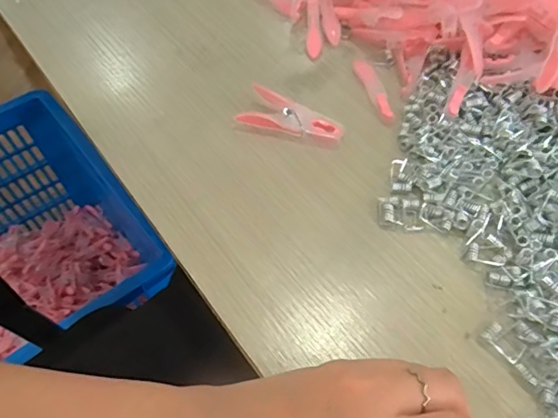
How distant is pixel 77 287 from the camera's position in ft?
3.12

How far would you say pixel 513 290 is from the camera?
28.1cm

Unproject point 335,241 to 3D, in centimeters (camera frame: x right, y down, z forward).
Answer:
(3.7, 2.2, 31.2)

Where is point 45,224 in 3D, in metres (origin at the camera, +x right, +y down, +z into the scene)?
(-0.499, 0.033, 1.063)

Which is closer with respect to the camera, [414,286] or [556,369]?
[556,369]

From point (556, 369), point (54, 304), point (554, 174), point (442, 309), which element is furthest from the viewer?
point (54, 304)

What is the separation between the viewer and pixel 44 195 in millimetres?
1041

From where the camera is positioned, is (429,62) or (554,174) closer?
(554,174)

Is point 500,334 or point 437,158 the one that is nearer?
point 500,334

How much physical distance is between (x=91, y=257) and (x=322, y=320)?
84.8cm

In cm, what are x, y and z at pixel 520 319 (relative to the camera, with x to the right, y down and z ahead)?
(13.9, 6.4, 26.8)

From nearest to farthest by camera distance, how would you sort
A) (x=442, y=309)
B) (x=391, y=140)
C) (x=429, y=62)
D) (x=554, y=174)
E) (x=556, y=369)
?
(x=556, y=369) → (x=442, y=309) → (x=554, y=174) → (x=391, y=140) → (x=429, y=62)

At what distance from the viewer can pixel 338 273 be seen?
0.980ft

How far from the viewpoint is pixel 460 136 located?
1.126 ft

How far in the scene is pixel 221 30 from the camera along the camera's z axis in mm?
443

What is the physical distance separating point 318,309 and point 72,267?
80.9 cm

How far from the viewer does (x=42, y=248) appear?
3.182 feet

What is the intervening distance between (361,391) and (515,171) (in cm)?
21.6

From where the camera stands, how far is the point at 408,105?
370mm

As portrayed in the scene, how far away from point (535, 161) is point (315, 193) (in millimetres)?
153

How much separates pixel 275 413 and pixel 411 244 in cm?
15.8

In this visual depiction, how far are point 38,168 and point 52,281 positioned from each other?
231 mm

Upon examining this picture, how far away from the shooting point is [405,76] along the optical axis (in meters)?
0.39
